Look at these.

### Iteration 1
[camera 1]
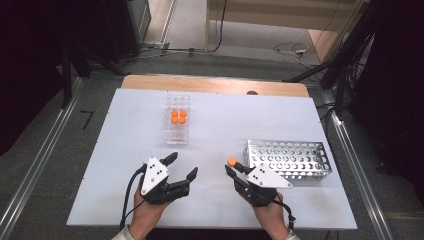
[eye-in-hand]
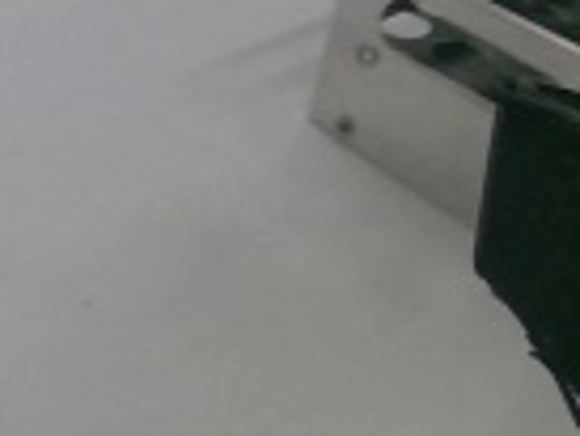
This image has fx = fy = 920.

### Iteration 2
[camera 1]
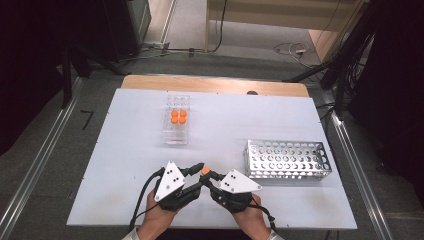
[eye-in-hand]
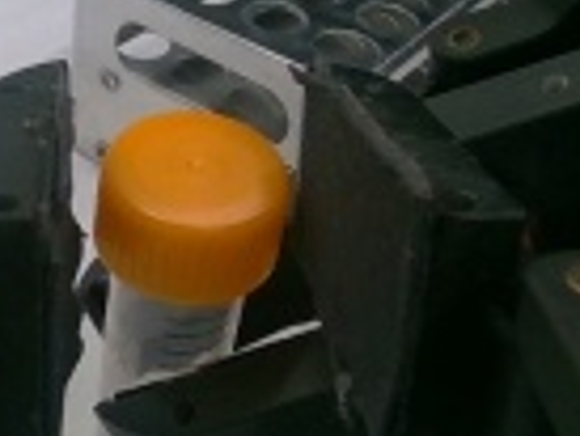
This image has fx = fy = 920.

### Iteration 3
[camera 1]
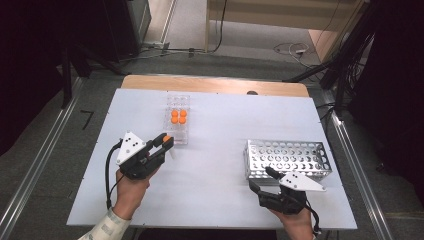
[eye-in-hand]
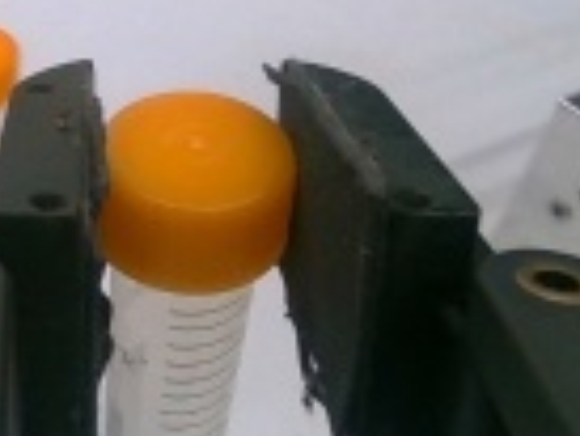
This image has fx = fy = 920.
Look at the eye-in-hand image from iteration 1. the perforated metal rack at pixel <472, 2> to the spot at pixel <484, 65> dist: 25 mm
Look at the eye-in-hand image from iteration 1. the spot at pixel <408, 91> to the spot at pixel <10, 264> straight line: 139 mm
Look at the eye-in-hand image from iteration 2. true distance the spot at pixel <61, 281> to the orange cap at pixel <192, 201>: 22 mm
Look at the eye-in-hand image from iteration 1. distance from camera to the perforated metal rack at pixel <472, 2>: 280 mm
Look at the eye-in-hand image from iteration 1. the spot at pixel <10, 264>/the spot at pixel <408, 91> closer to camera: The spot at pixel <10, 264>
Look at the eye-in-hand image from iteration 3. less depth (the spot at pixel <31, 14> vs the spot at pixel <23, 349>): The spot at pixel <23, 349>
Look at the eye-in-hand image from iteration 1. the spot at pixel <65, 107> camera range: 324 mm
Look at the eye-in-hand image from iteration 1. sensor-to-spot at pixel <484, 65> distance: 299 mm
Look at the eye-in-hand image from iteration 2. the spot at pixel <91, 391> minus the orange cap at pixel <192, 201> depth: 153 mm
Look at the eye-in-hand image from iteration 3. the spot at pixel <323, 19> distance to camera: 494 mm
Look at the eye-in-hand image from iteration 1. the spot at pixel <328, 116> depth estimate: 336 mm
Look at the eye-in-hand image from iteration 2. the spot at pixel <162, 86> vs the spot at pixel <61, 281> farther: The spot at pixel <162, 86>
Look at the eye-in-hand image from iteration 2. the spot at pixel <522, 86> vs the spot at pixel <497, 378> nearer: The spot at pixel <497, 378>
